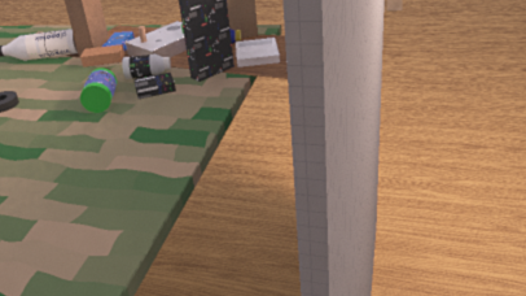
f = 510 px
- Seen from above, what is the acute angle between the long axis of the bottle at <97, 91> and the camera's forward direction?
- Around 3 deg
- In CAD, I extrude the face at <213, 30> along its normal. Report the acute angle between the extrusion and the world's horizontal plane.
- Around 0 deg
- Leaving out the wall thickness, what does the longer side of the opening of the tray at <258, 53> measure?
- Around 3.7 in
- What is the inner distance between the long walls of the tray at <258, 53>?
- Around 3.2 in
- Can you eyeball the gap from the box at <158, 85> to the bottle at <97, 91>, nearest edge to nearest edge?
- Around 1.4 in
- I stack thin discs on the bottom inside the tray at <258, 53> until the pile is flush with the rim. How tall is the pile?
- Around 0.4 in
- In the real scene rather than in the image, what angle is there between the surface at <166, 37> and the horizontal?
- Around 4 deg
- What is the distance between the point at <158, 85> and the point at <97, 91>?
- Around 5.1 in
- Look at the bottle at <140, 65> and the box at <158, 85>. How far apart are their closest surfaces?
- Around 1.1 in
